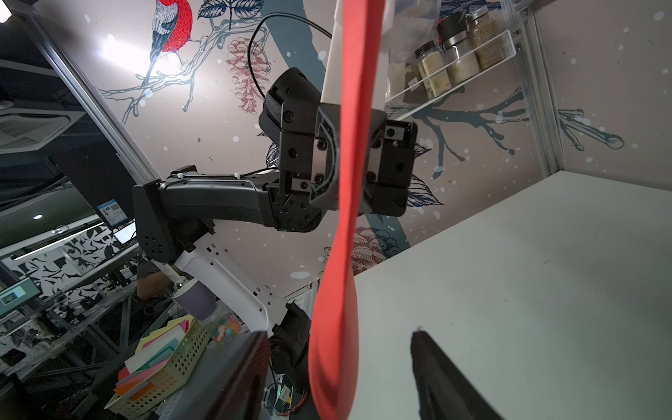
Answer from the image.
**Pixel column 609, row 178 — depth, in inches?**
22.1 in.

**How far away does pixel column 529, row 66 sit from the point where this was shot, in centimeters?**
59.6 cm.

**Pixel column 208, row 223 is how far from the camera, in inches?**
15.9 in.

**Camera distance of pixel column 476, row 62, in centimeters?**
53.1 cm.

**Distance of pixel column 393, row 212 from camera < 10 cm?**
Nope.

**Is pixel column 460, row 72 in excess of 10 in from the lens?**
Yep.

